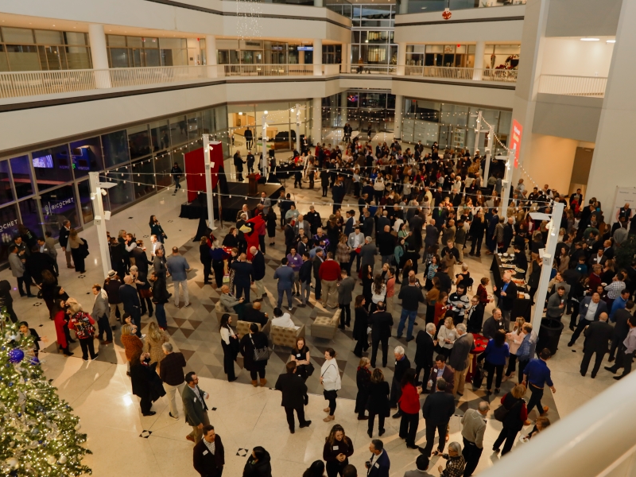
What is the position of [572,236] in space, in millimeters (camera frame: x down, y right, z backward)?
(-51, 6601, -12631)

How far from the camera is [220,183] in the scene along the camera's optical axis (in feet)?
60.5

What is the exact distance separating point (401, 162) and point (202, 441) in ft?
57.8

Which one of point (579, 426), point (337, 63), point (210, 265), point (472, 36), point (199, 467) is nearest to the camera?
point (579, 426)

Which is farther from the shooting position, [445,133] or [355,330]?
[445,133]

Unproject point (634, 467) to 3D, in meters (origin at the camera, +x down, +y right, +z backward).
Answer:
(0.37, 0.52, -0.79)

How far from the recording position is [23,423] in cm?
539

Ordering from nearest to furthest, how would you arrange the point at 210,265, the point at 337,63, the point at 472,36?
the point at 210,265 < the point at 472,36 < the point at 337,63

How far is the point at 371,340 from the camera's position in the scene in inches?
375

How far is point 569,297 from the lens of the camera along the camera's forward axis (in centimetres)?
1053

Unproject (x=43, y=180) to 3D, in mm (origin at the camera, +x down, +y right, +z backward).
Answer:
(-1646, -7841, -14259)

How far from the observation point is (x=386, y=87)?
3084 centimetres

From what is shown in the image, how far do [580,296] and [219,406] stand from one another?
304 inches

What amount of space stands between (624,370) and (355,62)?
32203mm

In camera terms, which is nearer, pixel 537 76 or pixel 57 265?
pixel 57 265

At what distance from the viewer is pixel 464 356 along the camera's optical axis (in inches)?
307

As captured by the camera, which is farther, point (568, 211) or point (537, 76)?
point (537, 76)

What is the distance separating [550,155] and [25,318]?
1879cm

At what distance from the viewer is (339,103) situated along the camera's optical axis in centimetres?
3741

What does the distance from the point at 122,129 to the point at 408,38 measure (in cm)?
1865

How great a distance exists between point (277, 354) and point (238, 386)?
1.12 m

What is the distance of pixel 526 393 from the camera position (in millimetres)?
8360

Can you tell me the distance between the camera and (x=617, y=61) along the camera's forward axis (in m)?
14.8
